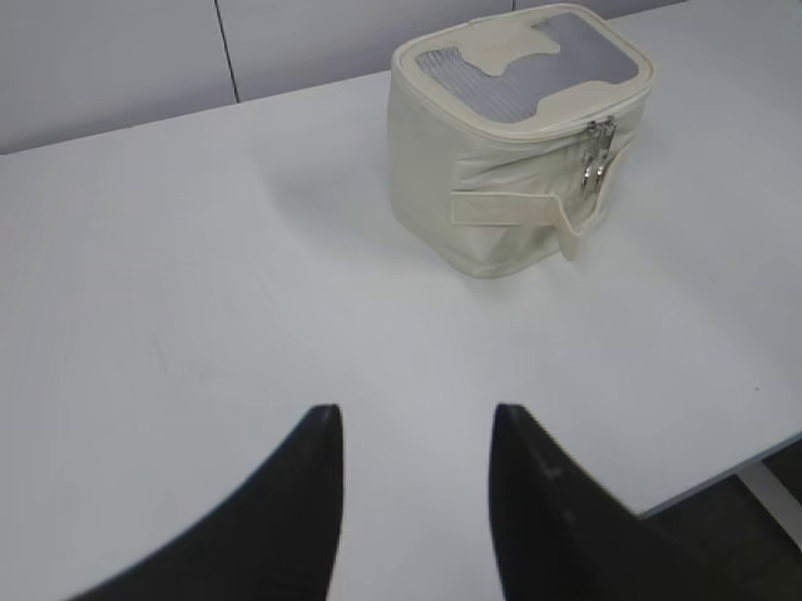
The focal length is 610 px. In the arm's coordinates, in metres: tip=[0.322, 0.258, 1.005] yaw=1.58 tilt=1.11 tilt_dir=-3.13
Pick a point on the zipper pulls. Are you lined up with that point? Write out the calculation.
Zipper pulls: at (598, 162)
Spot straight below the gripper: below the picture
Error right in the picture ≈ 0.140 m
Error up in the picture ≈ 0.310 m
Picture right, in the arm's axes = (cos(yaw), sin(yaw)) = (cos(1.58), sin(1.58)) = (-0.009, 1.000)
Picture up, in the arm's axes = (-sin(yaw), cos(yaw)) = (-1.000, -0.009)
Move = error right · picture right + error up · picture up = 0.140 · (-0.009, 1.000) + 0.310 · (-1.000, -0.009) = (-0.311, 0.137) m
New position = tip + move = (0.322, 0.258) + (-0.311, 0.137) = (0.011, 0.395) m
Length of the move = √((-0.311)² + 0.137²) = 0.340 m
Lined up (within 0.02 m)? 0.340 ≥ 0.02, so no
